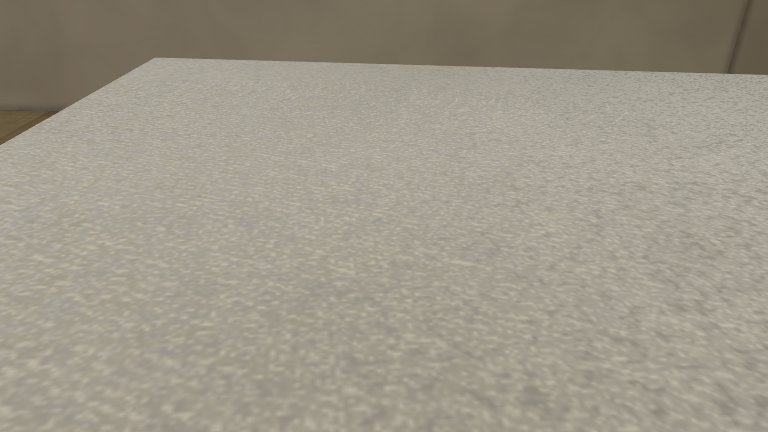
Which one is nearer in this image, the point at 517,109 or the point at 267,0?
the point at 517,109

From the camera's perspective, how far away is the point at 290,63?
0.516 metres

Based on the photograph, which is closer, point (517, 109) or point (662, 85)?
point (517, 109)

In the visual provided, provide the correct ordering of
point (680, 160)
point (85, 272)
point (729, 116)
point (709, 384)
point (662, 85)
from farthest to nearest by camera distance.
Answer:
point (662, 85) → point (729, 116) → point (680, 160) → point (85, 272) → point (709, 384)

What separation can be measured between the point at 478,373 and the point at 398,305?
31 mm

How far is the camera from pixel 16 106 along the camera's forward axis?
2.330 metres

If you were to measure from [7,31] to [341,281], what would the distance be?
266.6cm

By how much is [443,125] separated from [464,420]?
0.237 metres

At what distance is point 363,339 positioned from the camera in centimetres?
13.0

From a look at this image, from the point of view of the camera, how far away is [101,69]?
2.314 meters

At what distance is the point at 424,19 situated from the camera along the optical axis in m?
2.404

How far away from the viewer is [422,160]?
261 mm

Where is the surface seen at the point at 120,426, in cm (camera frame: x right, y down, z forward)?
(-4.9, 4.0, 10.2)

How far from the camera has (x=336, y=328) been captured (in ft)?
0.439

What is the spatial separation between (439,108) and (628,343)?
10.09 inches

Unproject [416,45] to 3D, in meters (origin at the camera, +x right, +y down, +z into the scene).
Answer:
(0.146, -0.764, 2.444)

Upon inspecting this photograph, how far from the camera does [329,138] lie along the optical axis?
11.33 inches

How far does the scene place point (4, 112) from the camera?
2.300 metres

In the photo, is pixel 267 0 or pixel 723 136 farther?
pixel 267 0

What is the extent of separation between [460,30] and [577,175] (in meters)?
2.351

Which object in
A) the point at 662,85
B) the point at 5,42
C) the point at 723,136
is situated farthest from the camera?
the point at 5,42

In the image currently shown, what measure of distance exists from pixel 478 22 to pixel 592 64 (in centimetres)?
60.3

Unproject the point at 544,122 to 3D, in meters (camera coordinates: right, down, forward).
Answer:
(0.101, -0.059, 0.344)
